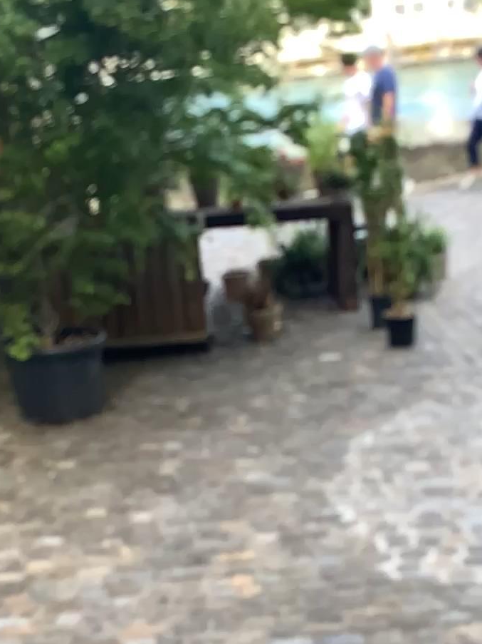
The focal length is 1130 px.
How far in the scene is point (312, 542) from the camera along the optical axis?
379 cm

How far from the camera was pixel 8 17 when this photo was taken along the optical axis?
15.6 ft

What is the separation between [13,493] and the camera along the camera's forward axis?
4.48 meters

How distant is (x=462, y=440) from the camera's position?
469 cm

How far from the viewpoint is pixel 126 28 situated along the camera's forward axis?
5.04 metres

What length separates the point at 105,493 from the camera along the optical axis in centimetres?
441

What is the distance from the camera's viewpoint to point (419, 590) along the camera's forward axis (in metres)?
3.37
